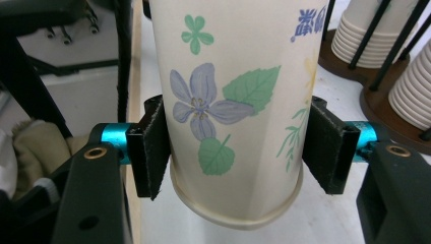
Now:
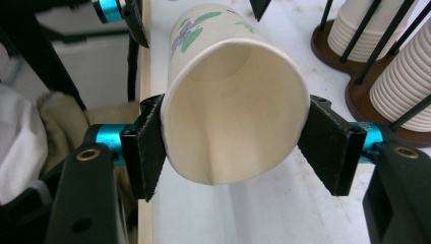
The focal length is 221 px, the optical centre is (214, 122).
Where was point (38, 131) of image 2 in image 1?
[7, 163]
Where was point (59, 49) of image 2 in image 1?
[49, 81]
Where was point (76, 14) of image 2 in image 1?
[70, 47]
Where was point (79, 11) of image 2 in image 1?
[74, 44]
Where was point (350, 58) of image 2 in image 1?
[359, 64]
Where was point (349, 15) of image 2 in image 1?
[355, 19]
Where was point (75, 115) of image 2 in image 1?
[56, 143]
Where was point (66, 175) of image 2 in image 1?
on the gripper
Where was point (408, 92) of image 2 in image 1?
out of view
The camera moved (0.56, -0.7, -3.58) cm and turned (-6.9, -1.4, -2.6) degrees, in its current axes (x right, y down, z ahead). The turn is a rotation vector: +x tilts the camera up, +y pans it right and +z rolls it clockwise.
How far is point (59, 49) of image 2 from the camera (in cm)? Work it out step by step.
In image 1: (49, 81)
Lens distortion: small
Corrected for the turn = (49, 81) rotated by (6.9, 1.4, 2.6) degrees = (55, 46)
Shift in x = 55 - 59 = -4 px, too small to triangulate
Estimated depth ≈ 158.1 cm
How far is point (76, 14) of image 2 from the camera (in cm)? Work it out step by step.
In image 1: (70, 47)
Lens distortion: small
Corrected for the turn = (70, 47) rotated by (6.9, 1.4, 2.6) degrees = (75, 11)
Shift in y = 11 - 14 = -3 px, too small to triangulate
Estimated depth ≈ 180.9 cm
